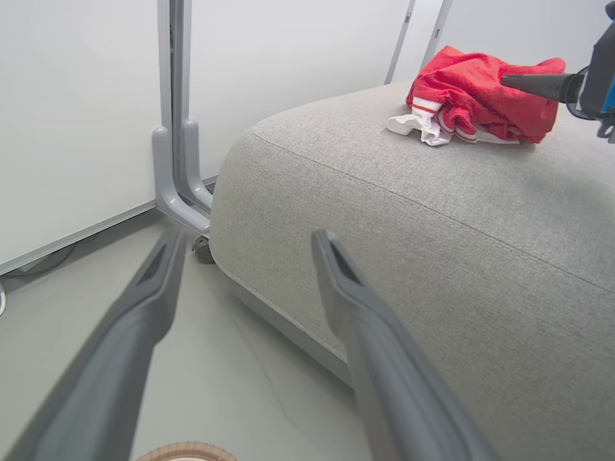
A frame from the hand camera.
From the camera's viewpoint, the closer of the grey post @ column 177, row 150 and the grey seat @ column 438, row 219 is the grey seat.
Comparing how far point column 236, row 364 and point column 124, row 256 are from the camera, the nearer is point column 236, row 364.
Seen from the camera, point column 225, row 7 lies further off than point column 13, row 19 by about 269 mm.
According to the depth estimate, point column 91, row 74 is 466 mm from the camera.
